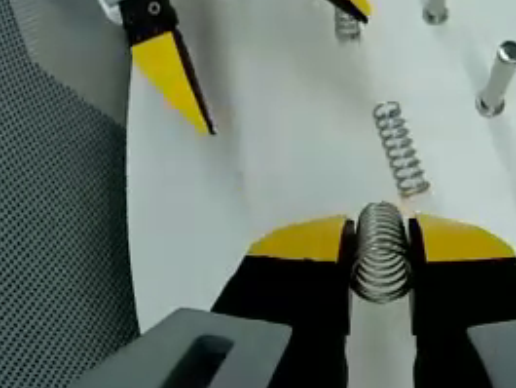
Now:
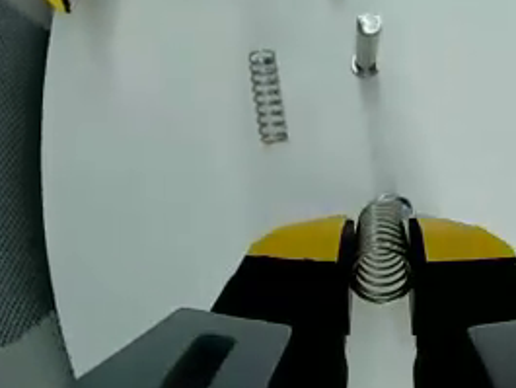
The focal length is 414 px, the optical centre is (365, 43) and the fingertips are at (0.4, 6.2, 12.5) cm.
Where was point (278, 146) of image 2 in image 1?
[418, 197]
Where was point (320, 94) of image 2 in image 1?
[450, 138]
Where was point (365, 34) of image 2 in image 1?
[503, 63]
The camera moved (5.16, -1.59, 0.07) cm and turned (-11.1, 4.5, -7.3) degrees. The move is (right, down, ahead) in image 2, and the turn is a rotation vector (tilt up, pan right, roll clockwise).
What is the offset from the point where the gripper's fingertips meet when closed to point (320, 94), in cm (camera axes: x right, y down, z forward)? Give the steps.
In image 1: (450, 138)
Lens distortion: small
Without the rotation = (450, 138) rotated by (11.1, -4.5, 7.3) degrees = (408, 63)
Disparity in x = 408 - 320 = 88 px
Pixels from centre = 408 - 365 = 43 px
Depth = (focal length · move right - pixels from centre · move ahead) / disparity = (414 · 5.16 - 43 · 0.07) / 88 = (2136.24 - 3.01) / 88 = 2133.23 / 88 = 24.2 cm
Right of the camera = (x - centre x) · depth / focal length = (320 - 365) · 24.2 / 414 = -2.6 cm
Down from the camera = (y - centre y) · depth / focal length = (94 - 43) · 24.2 / 414 = 3.0 cm
Offset = (right, down, depth) - fingertips = (-2.6, 3.0, 24.2) - (0.4, 6.2, 12.5) = (-3.0, -3.2, 11.7) cm
If I closed now, would that point be between the fingertips? no
